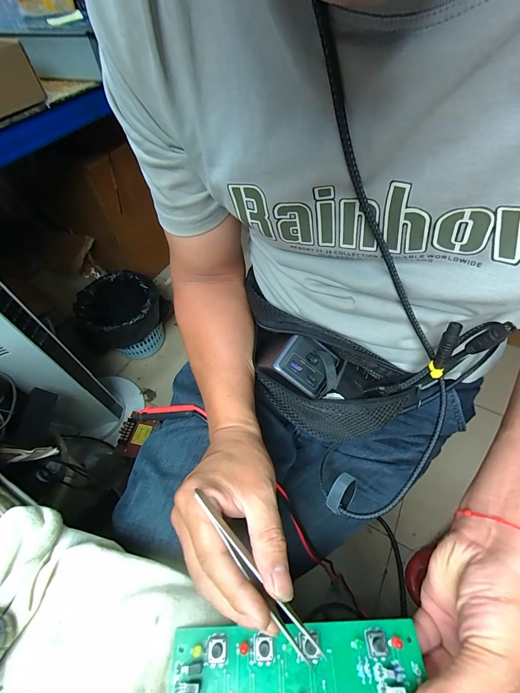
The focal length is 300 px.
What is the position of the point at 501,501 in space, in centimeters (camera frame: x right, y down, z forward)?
(17.1, 11.0, 21.4)

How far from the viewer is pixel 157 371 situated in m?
1.052

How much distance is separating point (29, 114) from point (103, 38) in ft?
2.033

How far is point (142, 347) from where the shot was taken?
1014 mm

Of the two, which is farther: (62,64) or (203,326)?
(62,64)

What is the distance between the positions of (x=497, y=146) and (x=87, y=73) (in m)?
0.920

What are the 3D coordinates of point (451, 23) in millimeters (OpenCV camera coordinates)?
(74, -124, 116)

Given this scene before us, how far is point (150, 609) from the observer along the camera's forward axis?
8.23 inches

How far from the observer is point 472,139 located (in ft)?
0.459

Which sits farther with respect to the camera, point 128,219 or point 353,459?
point 128,219

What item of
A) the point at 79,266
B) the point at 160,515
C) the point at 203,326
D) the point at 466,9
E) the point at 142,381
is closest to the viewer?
the point at 466,9

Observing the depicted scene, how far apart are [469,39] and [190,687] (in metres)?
0.351

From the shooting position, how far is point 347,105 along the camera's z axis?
0.497 feet

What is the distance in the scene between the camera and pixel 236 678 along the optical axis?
187 millimetres

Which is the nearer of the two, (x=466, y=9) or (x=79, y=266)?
(x=466, y=9)

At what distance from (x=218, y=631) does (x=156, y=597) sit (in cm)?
4.9

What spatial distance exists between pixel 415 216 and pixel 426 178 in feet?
0.071

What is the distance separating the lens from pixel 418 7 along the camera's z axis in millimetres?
120

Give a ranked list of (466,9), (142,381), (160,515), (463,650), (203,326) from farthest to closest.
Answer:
(142,381) → (203,326) → (160,515) → (463,650) → (466,9)

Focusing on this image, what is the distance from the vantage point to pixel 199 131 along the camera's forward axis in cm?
21.3

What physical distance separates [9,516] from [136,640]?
0.133 metres

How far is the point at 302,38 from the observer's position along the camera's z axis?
0.143m

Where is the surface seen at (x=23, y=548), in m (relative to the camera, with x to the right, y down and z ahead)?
(-0.167, 0.143, 0.212)
